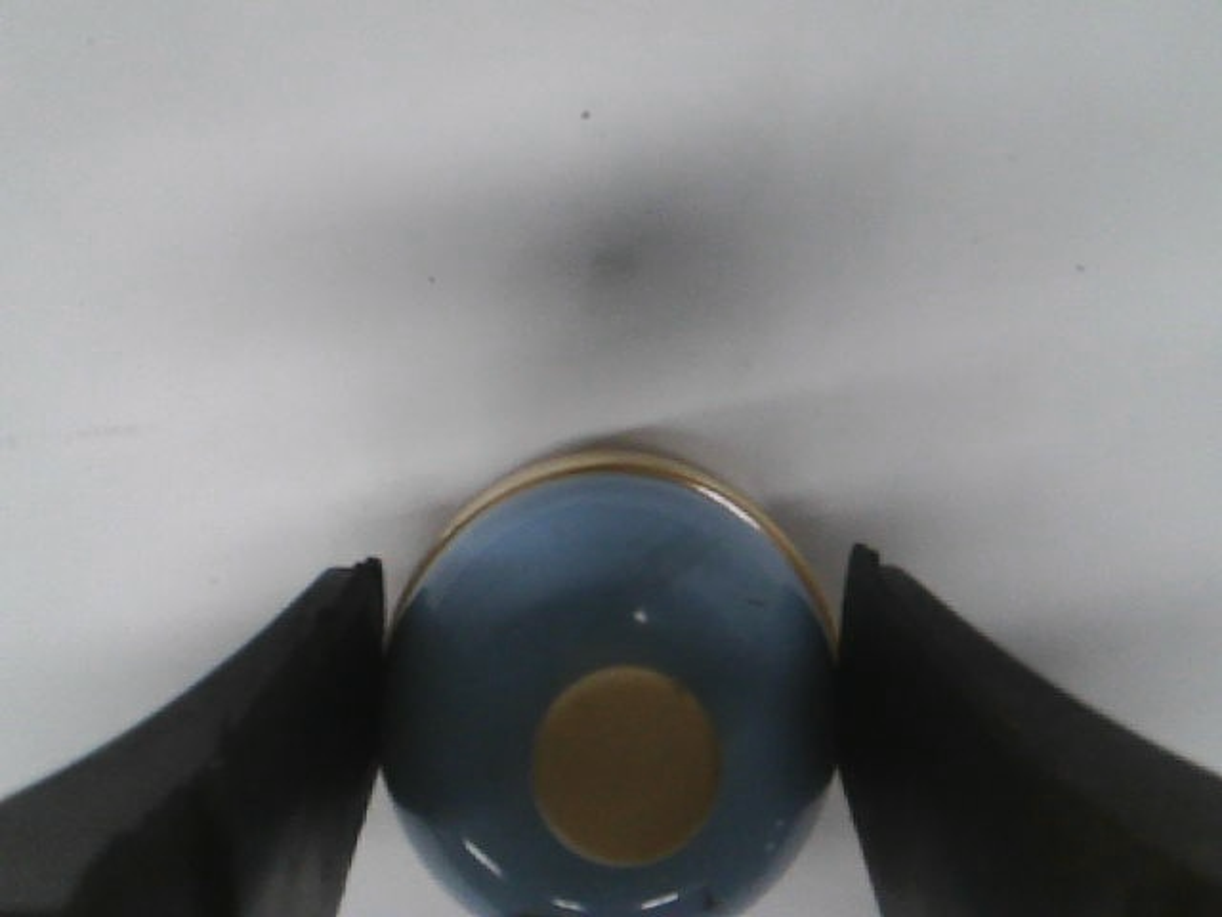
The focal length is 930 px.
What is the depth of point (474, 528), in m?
0.111
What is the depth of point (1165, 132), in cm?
15.6
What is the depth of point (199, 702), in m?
0.083
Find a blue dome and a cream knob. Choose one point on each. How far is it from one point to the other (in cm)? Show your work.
Blue dome: pixel (615, 633), depth ≈ 10.2 cm
Cream knob: pixel (625, 763), depth ≈ 10.1 cm
Difference across the image ≈ 1.4 cm
Depth difference = 10.2 - 10.1 = 0.1 cm
Distance = sqrt(difference across the image^2 + depth difference^2) = sqrt(1.4^2 + 0.1^2) = 1.4 cm
